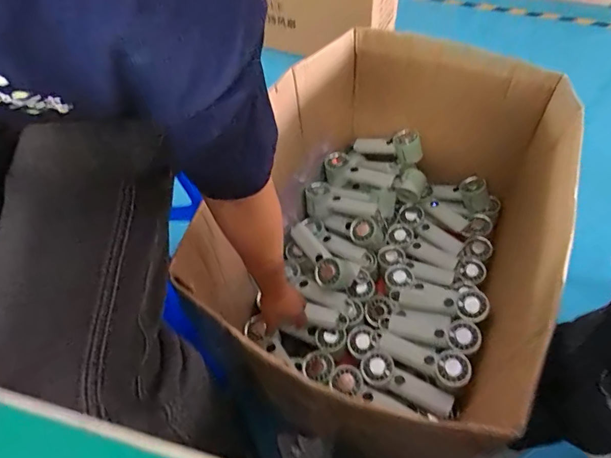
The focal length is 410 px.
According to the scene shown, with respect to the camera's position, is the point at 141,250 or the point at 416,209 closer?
the point at 141,250

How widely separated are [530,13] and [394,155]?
1.372 meters

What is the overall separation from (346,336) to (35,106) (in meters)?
0.657

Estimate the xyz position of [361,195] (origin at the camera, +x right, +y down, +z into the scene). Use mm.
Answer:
(137, -80, 963)

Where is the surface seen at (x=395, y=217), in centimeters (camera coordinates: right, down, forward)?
(22.5, -2.8, 98.5)

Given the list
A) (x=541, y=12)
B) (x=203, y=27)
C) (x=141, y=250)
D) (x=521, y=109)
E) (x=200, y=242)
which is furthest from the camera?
(x=541, y=12)

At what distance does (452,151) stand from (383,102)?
21.8cm

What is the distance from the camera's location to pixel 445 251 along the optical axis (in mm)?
933

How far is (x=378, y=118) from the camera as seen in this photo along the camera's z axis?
1059 mm

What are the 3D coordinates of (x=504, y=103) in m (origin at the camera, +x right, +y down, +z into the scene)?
(0.441, -0.278, 0.862)

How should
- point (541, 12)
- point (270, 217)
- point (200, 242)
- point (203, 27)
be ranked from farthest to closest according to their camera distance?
1. point (541, 12)
2. point (200, 242)
3. point (270, 217)
4. point (203, 27)

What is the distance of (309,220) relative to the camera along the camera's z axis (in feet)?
3.176

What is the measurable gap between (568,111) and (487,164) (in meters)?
0.281

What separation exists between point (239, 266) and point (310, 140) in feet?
1.331

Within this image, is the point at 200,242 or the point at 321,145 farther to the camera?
the point at 321,145

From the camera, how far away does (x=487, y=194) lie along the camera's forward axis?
0.981 m

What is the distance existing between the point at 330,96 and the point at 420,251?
1.413 feet

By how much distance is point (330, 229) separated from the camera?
3.190 feet

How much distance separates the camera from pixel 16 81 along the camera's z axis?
277mm

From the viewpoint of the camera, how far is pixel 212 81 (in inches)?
10.73

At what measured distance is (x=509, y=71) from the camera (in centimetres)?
80.6

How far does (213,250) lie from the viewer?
619 millimetres
